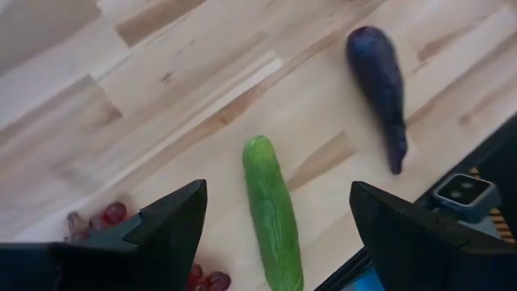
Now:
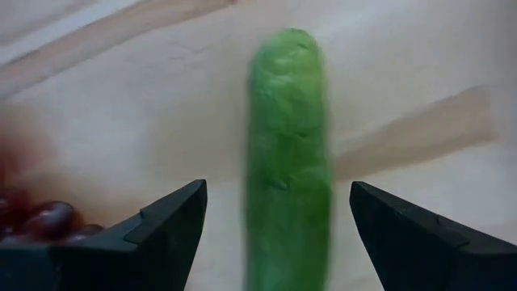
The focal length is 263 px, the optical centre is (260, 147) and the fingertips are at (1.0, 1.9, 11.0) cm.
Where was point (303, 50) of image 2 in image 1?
[264, 143]
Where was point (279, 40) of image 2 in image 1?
[251, 140]
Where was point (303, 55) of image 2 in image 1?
[264, 145]
